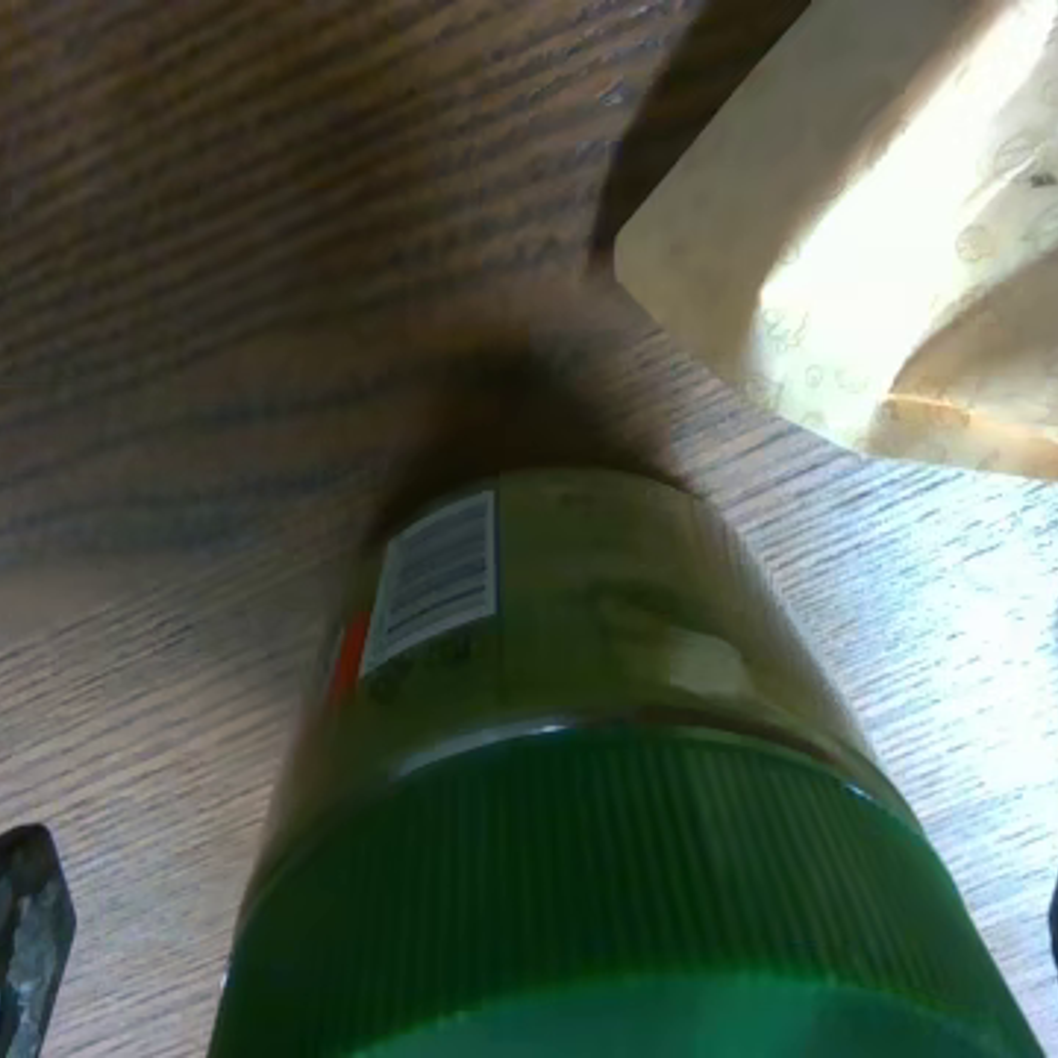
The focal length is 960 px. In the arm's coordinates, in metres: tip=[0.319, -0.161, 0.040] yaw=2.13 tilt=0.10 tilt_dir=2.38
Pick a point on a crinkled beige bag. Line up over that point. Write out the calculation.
Crinkled beige bag: pixel (1056, 236)
Spot straight below the gripper: (535, 630)
Gap right in the picture ≈ 0.052 m
Gap up in the picture ≈ 0.058 m
Picture right, in the arm's axes = (cos(yaw), sin(yaw)) = (cos(2.13), sin(2.13)) = (-0.531, 0.848)
Picture up, in the arm's axes = (-sin(yaw), cos(yaw)) = (-0.848, -0.531)
Move = gap right * picture right + gap up * picture up = 0.052 * (-0.531, 0.848) + 0.058 * (-0.848, -0.531) = (-0.077, 0.013) m
Goal = tip + move = (0.319, -0.161) + (-0.077, 0.013) = (0.242, -0.148) m
Length of the move = sqrt((-0.077)^2 + 0.013^2) = 0.078 m
Lined up to begin with (within 0.02 m)? 0.078 >= 0.02, so no
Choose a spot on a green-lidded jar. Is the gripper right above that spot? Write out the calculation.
Green-lidded jar: pixel (598, 856)
Spot straight below the gripper: (535, 630)
Gap right in the picture ≈ 0.000 m
Gap up in the picture ≈ 0.025 m (measured in the arm's xy plane; from this camera angle, the point appears below the landing spot)
Picture right, in the arm's axes = (cos(yaw), sin(yaw)) = (cos(2.13), sin(2.13)) = (-0.531, 0.848)
Picture up, in the arm's axes = (-sin(yaw), cos(yaw)) = (-0.848, -0.531)
Move = gap right * picture right + gap up * picture up = 0.000 * (-0.531, 0.848) + 0.025 * (-0.848, -0.531) = (-0.021, -0.013) m
Goal = tip + move = (0.319, -0.161) + (-0.021, -0.013) = (0.298, -0.174) m
Length of the move = sqrt((-0.021)^2 + (-0.013)^2) = 0.025 m
Lined up (within 0.02 m)? 0.025 >= 0.02, so no
